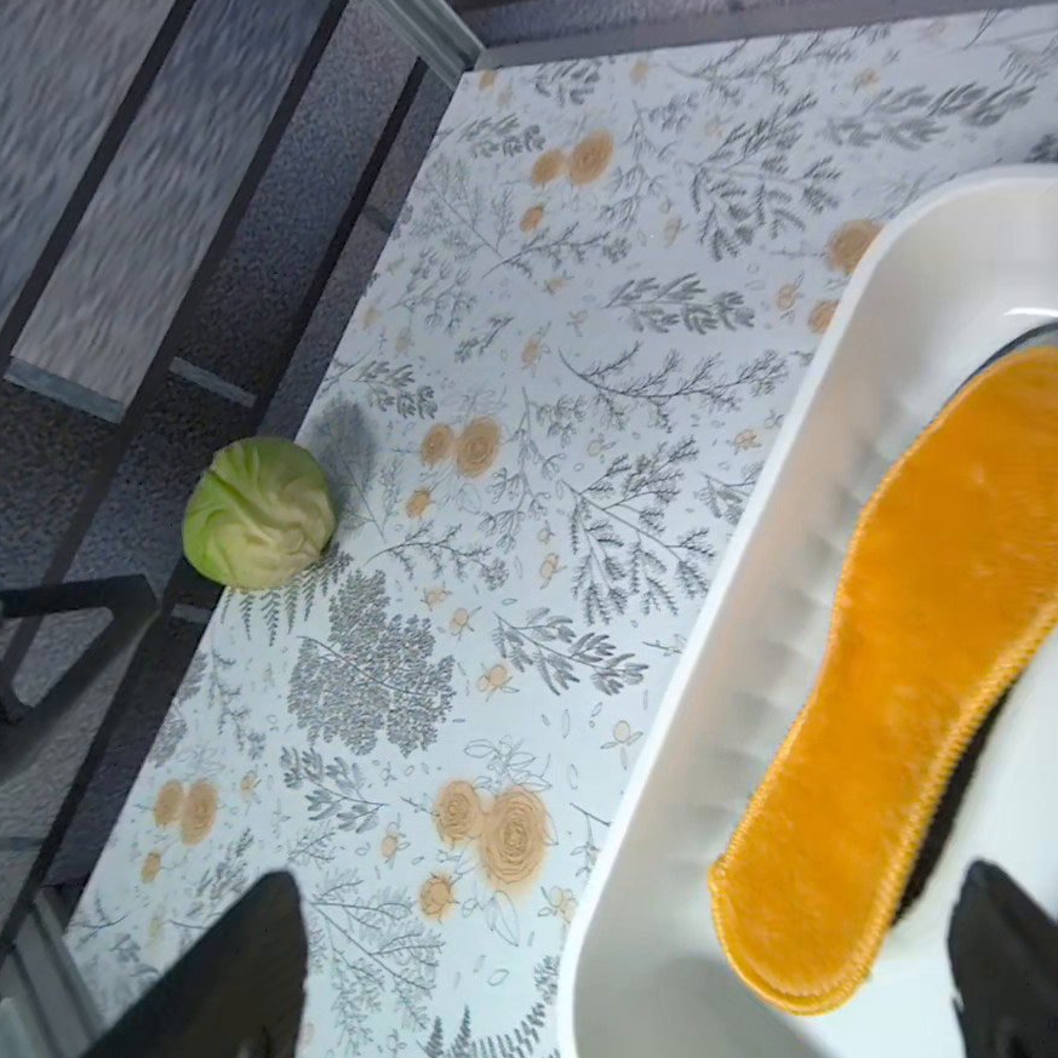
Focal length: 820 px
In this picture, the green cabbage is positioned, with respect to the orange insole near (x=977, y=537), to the left.
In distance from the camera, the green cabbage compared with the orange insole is farther.
